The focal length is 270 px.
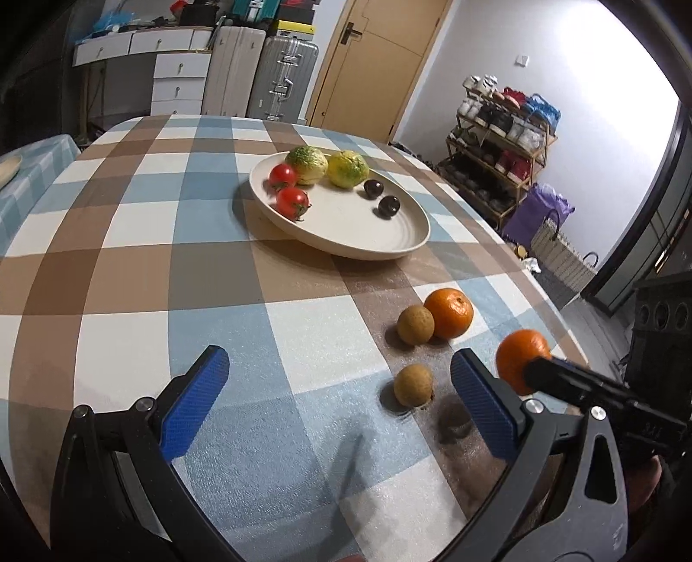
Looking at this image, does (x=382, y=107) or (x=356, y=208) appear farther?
(x=382, y=107)

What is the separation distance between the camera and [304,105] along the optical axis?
1959 millimetres

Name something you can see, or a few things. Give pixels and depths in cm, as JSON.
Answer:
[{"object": "worktop", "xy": [129, 268], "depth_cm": 14.9}]

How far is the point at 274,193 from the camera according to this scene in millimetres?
267

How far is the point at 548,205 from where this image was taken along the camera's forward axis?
1.035 m

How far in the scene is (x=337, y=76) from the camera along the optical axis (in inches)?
72.17

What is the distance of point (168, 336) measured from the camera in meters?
0.130

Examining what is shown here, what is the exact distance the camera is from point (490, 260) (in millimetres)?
340

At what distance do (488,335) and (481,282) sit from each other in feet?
0.280

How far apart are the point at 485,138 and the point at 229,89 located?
1677 mm

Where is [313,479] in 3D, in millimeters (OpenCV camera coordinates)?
(-13, 104, 102)

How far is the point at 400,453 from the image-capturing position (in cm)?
12.4

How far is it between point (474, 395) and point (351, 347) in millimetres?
96

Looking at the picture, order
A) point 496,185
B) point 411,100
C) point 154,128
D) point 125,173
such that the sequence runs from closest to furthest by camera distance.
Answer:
1. point 125,173
2. point 154,128
3. point 496,185
4. point 411,100

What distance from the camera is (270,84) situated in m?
1.310

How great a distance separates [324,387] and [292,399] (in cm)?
2.1

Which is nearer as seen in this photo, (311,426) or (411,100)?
(311,426)

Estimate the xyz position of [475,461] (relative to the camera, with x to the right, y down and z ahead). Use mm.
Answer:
(91, 128, 126)
